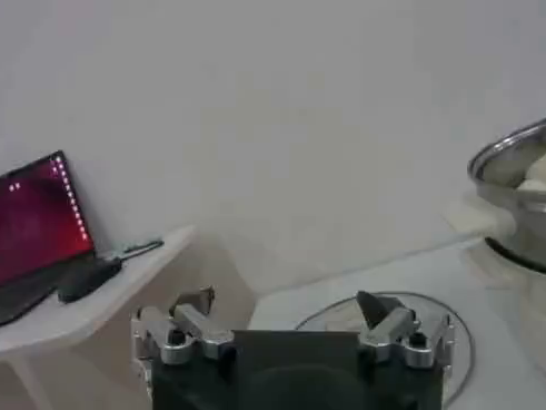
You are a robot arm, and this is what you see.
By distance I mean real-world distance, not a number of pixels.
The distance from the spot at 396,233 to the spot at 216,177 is 0.379 metres.
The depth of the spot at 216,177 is 0.760 metres.
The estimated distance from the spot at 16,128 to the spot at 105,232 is 0.302 metres.
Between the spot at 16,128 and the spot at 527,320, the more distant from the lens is the spot at 16,128.
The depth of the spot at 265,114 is 0.707 metres.
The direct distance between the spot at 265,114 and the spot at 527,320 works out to 0.522 metres.
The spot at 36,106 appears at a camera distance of 0.789 metres.
